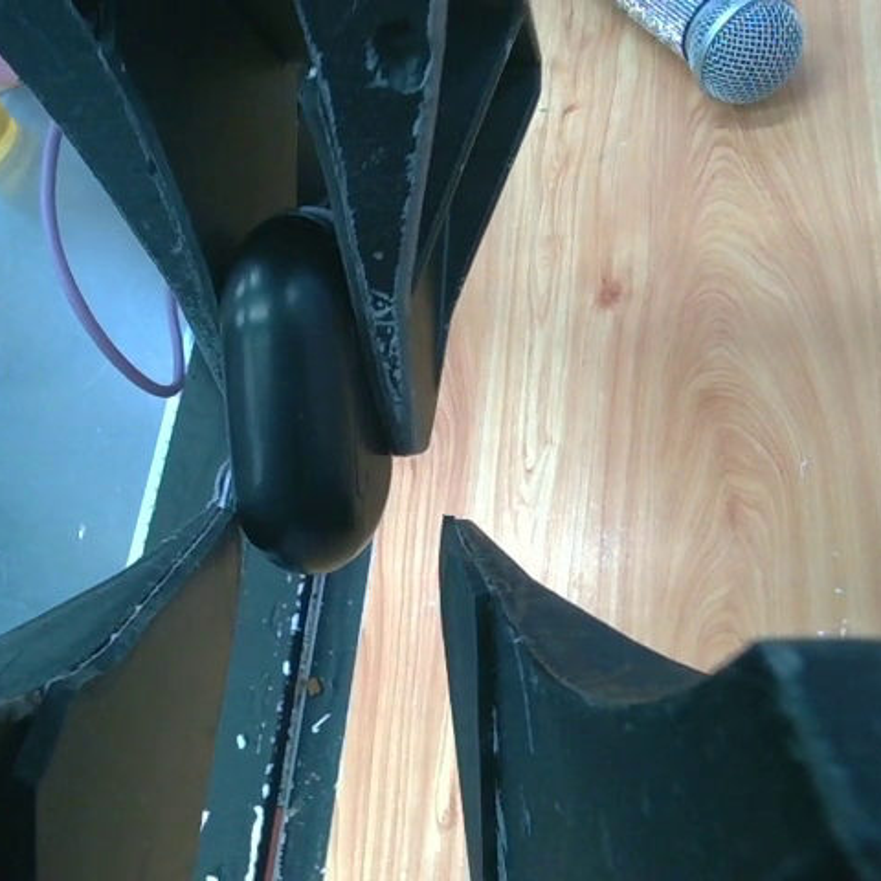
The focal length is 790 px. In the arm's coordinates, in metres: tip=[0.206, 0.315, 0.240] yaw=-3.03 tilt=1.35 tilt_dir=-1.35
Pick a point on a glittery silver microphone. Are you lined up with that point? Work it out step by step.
Glittery silver microphone: at (735, 37)
Going straight down, the gripper lands at: (337, 531)
Error right in the picture ≈ 0.114 m
Error up in the picture ≈ 0.281 m
Picture right, in the arm's axes = (cos(yaw), sin(yaw)) = (cos(-3.03), sin(-3.03)) = (-0.994, -0.111)
Picture up, in the arm's axes = (-sin(yaw), cos(yaw)) = (0.111, -0.994)
Move = error right × picture right + error up × picture up = 0.114 × (-0.994, -0.111) + 0.281 × (0.111, -0.994) = (-0.082, -0.292) m
Goal = tip + move = (0.206, 0.315) + (-0.082, -0.292) = (0.124, 0.023) m
Length of the move = √((-0.082)² + (-0.292)²) = 0.303 m
Lined up (within 0.02 m)? 0.303 ≥ 0.02, so no
